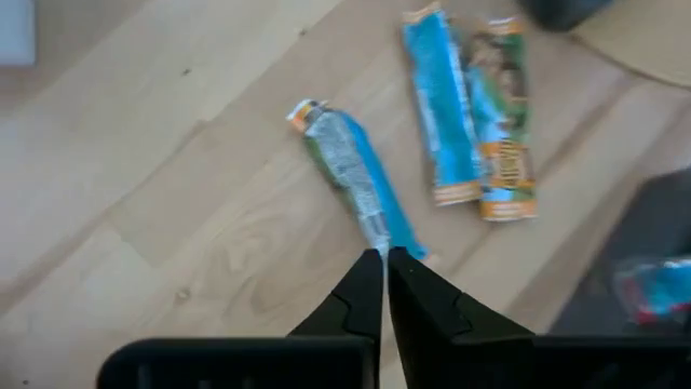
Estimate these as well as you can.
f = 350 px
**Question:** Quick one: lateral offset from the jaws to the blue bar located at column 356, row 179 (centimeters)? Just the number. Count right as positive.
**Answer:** -0.5

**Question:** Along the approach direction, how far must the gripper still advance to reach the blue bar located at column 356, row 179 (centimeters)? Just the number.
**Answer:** 12.1

